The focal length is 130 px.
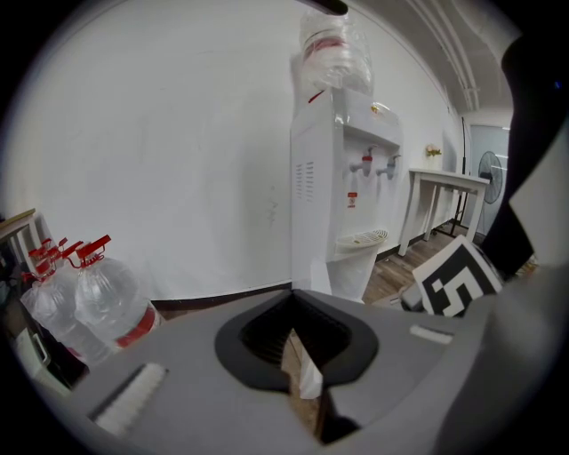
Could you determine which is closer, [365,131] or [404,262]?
[365,131]

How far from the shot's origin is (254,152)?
1.511ft

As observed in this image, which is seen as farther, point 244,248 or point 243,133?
point 244,248

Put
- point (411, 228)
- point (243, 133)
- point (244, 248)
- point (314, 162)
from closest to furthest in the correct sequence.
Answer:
point (314, 162)
point (243, 133)
point (244, 248)
point (411, 228)

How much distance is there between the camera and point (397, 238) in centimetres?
97.7

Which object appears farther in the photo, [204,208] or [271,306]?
[204,208]

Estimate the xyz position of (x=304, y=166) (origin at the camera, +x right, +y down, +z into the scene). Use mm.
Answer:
(59, -189, 405)

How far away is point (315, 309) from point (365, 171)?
327mm

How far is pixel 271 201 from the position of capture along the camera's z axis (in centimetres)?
53.9

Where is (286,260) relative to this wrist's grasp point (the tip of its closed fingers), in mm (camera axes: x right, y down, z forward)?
(-4, 120, 540)

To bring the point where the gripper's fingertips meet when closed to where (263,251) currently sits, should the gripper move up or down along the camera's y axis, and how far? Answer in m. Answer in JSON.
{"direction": "down", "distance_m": 0.062}

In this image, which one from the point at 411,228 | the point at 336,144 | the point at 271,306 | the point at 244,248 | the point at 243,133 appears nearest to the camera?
the point at 271,306

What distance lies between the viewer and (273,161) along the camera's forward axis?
49.1 cm

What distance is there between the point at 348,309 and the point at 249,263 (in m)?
0.58

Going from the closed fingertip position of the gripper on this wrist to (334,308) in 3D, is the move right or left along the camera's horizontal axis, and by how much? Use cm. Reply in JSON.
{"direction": "right", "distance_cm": 2.2}

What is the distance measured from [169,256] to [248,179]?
0.48 metres

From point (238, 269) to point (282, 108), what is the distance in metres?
0.72

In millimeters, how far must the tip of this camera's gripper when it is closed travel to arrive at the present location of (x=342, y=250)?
282

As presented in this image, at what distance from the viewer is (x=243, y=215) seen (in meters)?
0.52

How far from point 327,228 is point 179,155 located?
0.56m

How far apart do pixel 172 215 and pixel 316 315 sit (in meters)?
0.60

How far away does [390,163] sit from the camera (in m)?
0.30

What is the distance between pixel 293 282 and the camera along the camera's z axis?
66.4 cm

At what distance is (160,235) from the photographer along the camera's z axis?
438mm

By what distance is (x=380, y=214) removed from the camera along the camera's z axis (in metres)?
0.40

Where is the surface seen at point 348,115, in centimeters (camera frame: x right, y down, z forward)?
(14.1, -25.1, 23.7)

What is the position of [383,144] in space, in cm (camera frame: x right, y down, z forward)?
(29.1, -24.3, 31.0)
